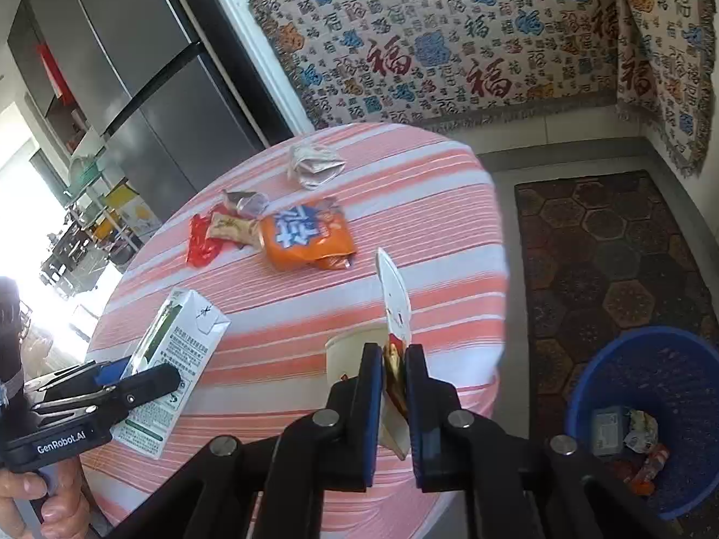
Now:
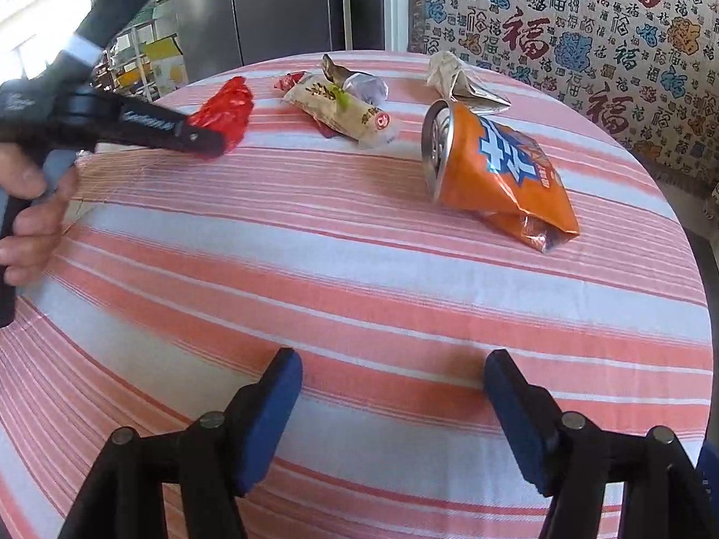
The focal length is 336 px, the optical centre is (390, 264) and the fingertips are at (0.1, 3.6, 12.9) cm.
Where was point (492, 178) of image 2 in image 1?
[289, 252]
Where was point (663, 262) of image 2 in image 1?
[448, 228]
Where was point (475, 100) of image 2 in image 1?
[319, 174]
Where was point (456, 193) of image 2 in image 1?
[284, 265]
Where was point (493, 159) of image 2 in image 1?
[285, 242]
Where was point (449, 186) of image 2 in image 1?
[277, 264]
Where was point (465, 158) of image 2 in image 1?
[270, 250]
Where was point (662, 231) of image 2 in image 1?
[455, 202]
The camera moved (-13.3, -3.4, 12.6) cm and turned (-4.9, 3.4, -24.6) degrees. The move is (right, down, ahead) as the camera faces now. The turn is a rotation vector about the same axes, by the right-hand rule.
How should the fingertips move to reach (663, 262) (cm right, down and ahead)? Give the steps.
Same point in image 1: (448, 228)
Lens distortion: too large to triangulate
Depth ≈ 17.0 cm
Right of the camera ≈ 18.3 cm
Down from the camera ≈ -0.1 cm
From the fingertips = (right, down, depth) − fingertips = (18.3, -0.1, 17.0) − (0.1, 3.6, 12.9) = (18.2, -3.7, 4.1) cm
Between the fingers? no
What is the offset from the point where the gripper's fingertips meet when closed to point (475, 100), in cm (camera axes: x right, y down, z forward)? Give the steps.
Same point in image 1: (319, 174)
Lens distortion: too large to triangulate
Depth ≈ 28.0 cm
Right of the camera ≈ 7.9 cm
Down from the camera ≈ -15.3 cm
From the fingertips = (right, down, depth) − fingertips = (7.9, -15.3, 28.0) − (0.1, 3.6, 12.9) = (7.8, -18.9, 15.1) cm
Between the fingers? no
